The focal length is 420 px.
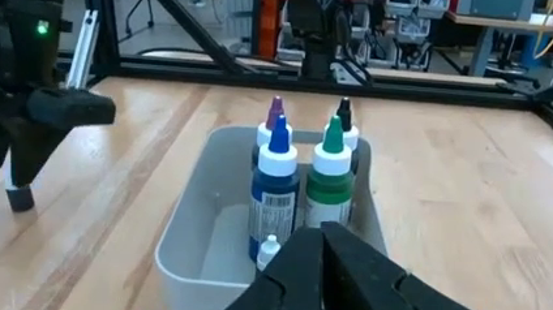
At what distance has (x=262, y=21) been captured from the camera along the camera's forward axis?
254.5 cm

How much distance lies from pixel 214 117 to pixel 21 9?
1.036 feet

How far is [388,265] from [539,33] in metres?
2.37

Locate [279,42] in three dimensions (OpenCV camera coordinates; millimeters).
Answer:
(19, -629, 2378)

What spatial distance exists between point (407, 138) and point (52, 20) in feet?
1.42

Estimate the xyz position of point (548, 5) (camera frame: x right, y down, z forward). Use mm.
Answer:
(1411, -775, 2184)

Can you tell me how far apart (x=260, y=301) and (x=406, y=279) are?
2.6 centimetres

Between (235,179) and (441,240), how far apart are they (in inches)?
7.72

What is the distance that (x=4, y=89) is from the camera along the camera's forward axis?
308 mm

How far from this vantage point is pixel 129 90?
67.3 cm

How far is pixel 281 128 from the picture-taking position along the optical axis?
0.31 metres

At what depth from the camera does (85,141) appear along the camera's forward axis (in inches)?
20.06

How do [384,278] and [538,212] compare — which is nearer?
[384,278]

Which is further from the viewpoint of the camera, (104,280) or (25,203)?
(25,203)

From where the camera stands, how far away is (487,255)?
361 millimetres

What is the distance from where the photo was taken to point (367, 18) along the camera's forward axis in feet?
7.12

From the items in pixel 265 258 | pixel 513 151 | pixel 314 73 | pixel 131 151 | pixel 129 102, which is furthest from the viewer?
pixel 314 73

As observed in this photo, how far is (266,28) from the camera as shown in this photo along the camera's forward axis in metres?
2.54

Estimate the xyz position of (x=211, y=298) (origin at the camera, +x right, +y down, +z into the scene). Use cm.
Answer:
(-3.2, 7.2, 21.0)

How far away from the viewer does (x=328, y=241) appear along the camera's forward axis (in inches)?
3.62

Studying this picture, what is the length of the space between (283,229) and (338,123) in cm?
9.6

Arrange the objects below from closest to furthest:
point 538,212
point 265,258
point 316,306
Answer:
point 316,306, point 265,258, point 538,212

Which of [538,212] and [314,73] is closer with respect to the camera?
[538,212]
